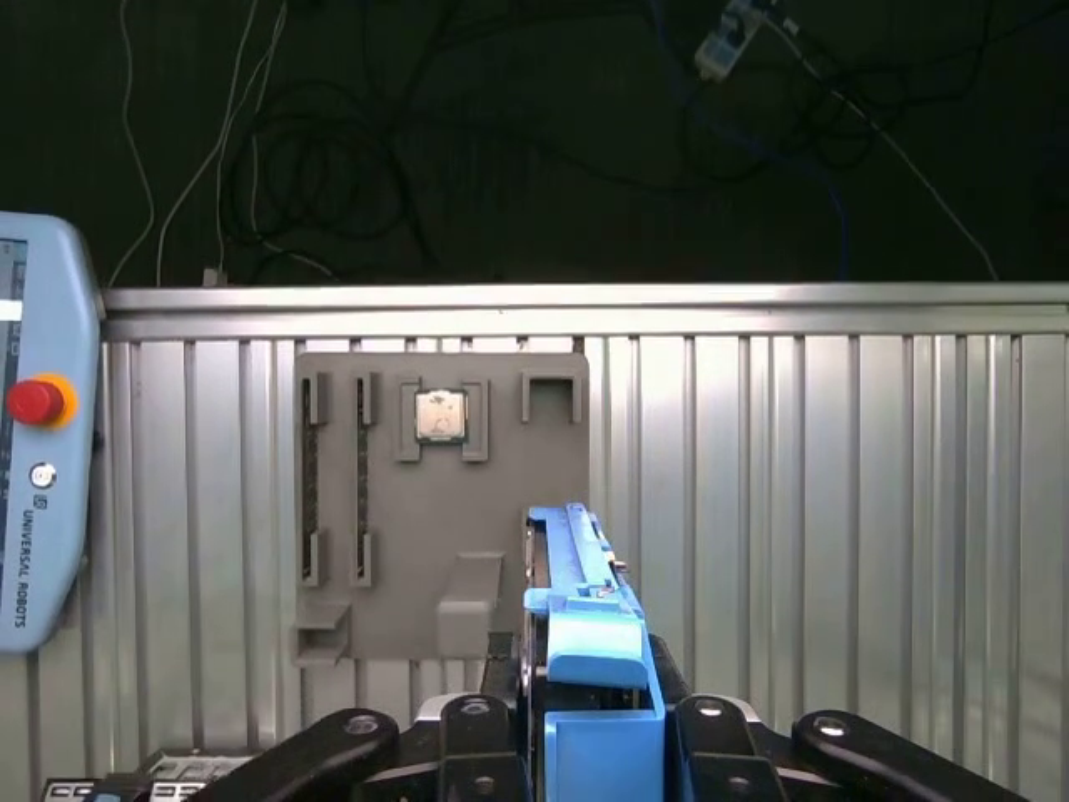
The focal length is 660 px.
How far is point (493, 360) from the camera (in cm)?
46.4
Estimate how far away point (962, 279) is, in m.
1.322
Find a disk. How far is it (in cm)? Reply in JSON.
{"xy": [577, 610], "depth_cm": 13.5}
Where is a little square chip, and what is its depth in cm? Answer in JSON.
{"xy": [443, 415], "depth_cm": 45.2}
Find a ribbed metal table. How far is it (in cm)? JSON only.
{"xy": [835, 502], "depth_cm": 47.7}
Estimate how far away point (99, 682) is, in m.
0.474
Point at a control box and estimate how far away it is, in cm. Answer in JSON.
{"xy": [32, 502], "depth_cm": 43.5}
